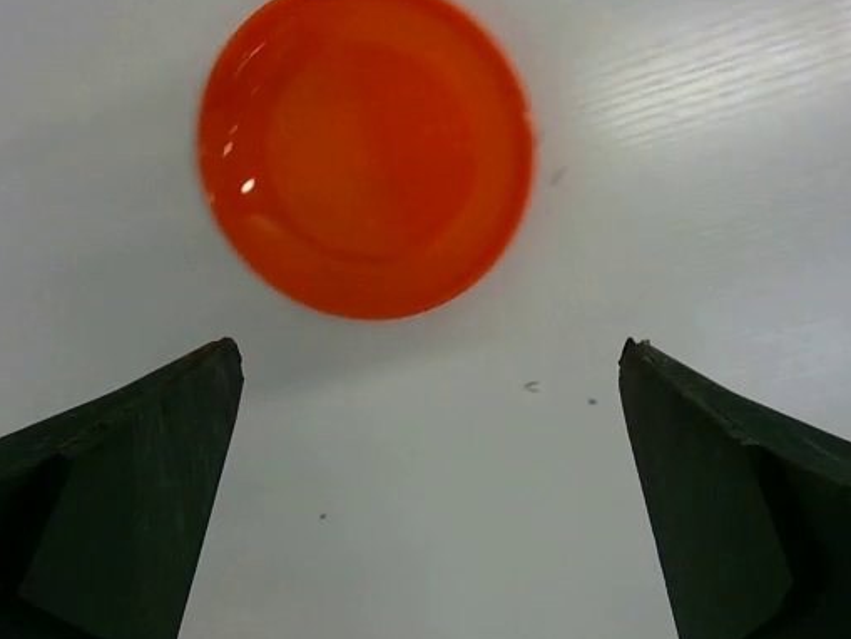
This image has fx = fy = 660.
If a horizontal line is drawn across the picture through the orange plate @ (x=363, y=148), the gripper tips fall below it.
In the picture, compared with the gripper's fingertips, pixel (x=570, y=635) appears lower.
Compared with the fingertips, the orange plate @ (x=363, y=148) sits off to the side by 35 millimetres to the left.
